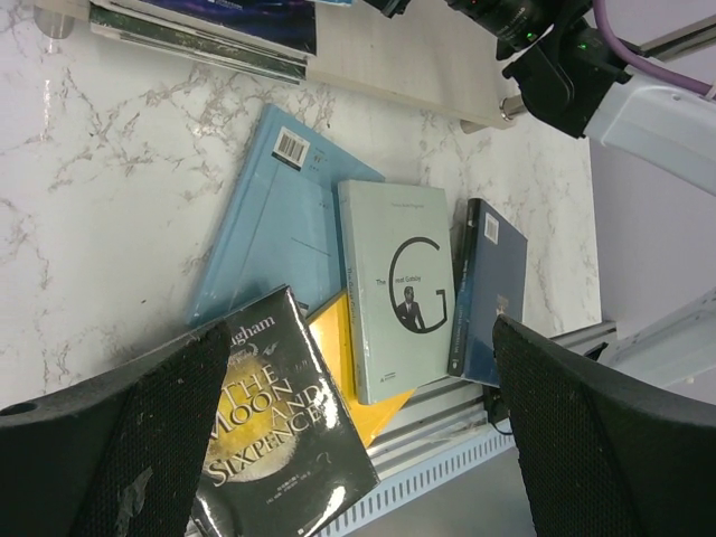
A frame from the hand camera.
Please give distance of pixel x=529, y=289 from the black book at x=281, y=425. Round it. Approx. 45 cm
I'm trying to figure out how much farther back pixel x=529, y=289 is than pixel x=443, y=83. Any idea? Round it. Approx. 20 cm
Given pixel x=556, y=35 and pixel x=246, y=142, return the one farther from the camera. Pixel x=246, y=142
